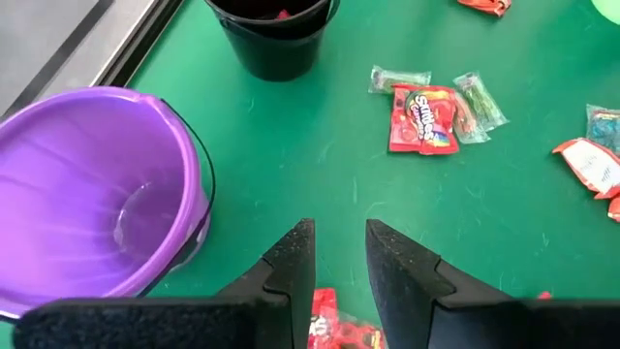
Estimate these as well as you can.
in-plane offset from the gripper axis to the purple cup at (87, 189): left by 0.23 m / down by 0.06 m
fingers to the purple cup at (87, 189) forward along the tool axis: 0.19 m
